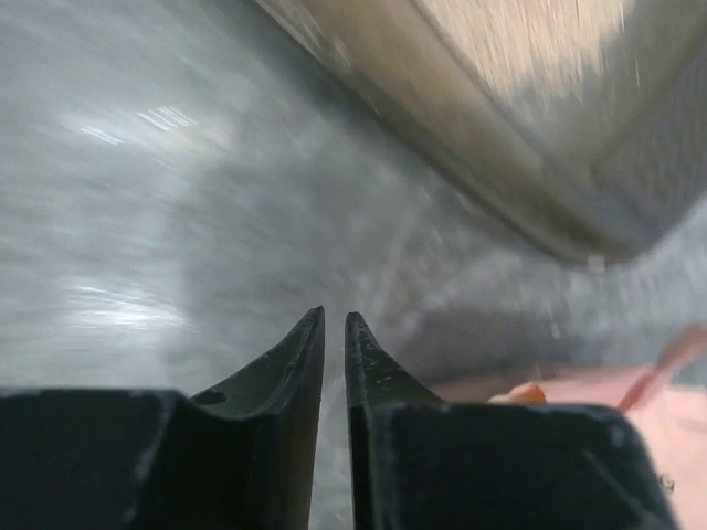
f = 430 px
The distance from the camera to the spot at pixel (200, 326) comes out to 25.4 centimetres.
The spot at pixel (464, 126) lies at roughly 18.8 centimetres from the camera.
The image puts the spot at pixel (535, 116) at a depth of 28.2 centimetres.
The real-world distance between the spot at pixel (533, 104) and the spot at pixel (535, 116) is approximately 0.8 centimetres.
Of the spot at pixel (254, 61) and the spot at pixel (533, 104), the more remote from the camera is the spot at pixel (533, 104).
Out of the spot at pixel (449, 316) and the spot at pixel (201, 366), closest to the camera is the spot at pixel (201, 366).
Measured point to point, the spot at pixel (464, 126) and the spot at pixel (201, 366) are 19.7 centimetres apart.
